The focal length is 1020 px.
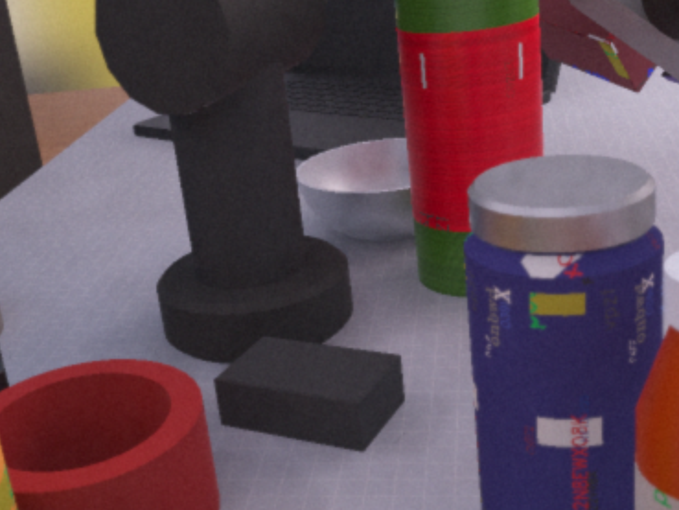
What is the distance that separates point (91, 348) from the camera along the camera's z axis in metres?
0.576

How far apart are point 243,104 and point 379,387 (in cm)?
15.8

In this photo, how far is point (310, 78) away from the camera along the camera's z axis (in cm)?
114.1

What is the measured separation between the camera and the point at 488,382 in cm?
33.4

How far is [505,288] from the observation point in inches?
12.34

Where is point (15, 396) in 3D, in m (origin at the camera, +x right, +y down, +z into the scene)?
(-0.138, 0.060, 0.427)

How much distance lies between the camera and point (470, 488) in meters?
0.419

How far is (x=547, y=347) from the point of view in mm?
313

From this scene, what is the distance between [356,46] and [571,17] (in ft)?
1.434

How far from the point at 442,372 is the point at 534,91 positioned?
16.3cm

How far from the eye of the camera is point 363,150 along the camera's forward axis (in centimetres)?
74.4

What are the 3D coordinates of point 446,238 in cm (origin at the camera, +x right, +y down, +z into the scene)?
(5.9, -0.9, 58.0)

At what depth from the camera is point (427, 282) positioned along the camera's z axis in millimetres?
605
